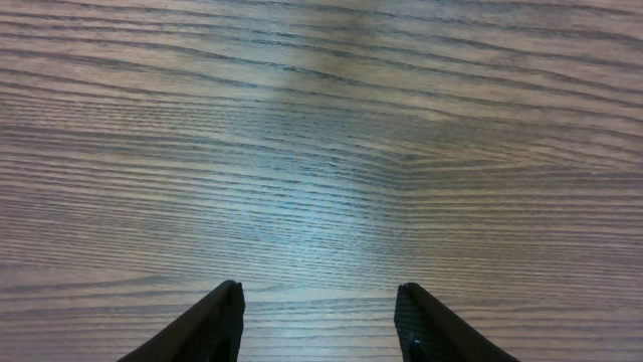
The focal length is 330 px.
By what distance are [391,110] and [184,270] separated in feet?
0.490

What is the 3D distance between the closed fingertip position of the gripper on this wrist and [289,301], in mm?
117

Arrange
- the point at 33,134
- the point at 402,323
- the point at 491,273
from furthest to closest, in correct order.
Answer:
1. the point at 491,273
2. the point at 33,134
3. the point at 402,323

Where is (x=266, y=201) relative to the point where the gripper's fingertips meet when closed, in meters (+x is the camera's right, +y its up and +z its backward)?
(-0.027, 0.023, -0.074)

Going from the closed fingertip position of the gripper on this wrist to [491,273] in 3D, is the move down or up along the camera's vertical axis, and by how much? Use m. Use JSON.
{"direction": "down", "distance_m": 0.019}

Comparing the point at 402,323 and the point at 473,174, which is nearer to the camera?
the point at 402,323

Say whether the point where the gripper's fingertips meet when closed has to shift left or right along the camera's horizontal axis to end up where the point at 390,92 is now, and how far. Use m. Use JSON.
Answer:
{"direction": "right", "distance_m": 0.031}

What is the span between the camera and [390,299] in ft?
0.652

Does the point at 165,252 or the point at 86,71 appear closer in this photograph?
the point at 86,71

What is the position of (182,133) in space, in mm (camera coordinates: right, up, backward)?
(-64, 22, -153)

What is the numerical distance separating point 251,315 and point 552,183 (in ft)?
0.612

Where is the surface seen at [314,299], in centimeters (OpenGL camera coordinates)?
(-0.2, -7.4, -20.1)

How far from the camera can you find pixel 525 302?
196mm

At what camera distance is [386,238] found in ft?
0.582

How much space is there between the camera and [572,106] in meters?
0.141

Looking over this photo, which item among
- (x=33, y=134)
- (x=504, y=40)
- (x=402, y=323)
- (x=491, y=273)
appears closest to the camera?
(x=402, y=323)

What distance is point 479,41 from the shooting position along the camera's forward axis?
0.130m

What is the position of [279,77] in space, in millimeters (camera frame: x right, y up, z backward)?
(-17, 43, -140)

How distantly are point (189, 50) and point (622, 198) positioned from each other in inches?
8.53

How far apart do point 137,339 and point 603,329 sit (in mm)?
308

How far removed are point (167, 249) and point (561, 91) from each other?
0.695 feet

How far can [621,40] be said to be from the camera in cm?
12.8

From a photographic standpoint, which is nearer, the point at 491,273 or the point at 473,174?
the point at 473,174

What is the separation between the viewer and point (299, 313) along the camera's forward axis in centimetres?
20.7

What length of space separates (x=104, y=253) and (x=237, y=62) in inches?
5.53

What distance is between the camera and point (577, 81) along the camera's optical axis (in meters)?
0.136

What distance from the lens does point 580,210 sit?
165 mm
